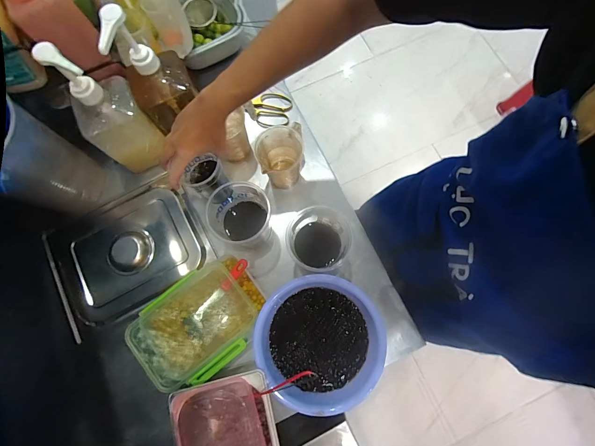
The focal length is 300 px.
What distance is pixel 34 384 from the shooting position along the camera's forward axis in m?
0.574

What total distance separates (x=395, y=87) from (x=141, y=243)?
138.2 centimetres

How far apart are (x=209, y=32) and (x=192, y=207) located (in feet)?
1.413

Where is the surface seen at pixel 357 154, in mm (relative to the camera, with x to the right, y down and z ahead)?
(310, -353, 1558)

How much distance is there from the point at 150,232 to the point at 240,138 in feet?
0.929

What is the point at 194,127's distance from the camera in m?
0.446

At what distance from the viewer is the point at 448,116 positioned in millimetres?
1530

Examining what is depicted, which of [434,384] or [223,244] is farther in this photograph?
[434,384]

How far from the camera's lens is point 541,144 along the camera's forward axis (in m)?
0.234

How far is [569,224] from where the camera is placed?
0.268 m

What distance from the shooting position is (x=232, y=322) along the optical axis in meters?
0.545

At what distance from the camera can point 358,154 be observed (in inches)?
61.33

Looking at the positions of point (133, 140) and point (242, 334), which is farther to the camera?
point (133, 140)

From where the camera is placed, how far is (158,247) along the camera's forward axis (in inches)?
25.88

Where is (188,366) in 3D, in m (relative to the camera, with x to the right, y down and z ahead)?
(-0.189, 0.249, 0.525)

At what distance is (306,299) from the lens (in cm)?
57.9

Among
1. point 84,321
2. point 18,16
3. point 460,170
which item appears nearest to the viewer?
point 460,170

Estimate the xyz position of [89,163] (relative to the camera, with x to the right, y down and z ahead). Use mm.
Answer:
(-432, -123, 626)

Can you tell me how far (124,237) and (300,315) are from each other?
40.3cm

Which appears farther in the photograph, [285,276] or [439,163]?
[285,276]

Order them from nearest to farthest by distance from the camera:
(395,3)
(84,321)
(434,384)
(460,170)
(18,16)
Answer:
(395,3), (460,170), (18,16), (84,321), (434,384)

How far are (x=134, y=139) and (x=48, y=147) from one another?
14.5 cm

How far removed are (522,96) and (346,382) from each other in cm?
157.1
